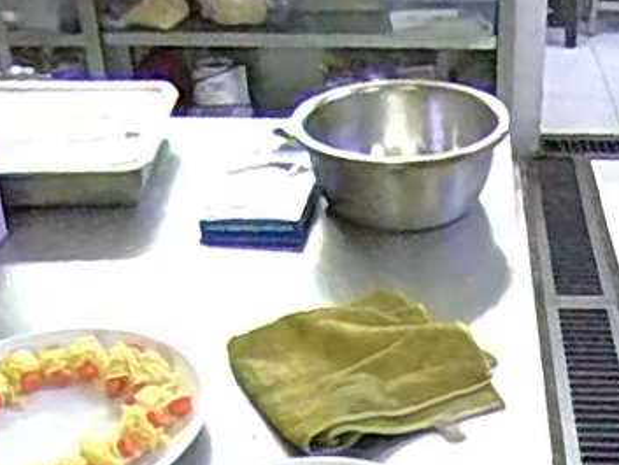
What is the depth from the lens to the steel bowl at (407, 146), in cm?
120.9
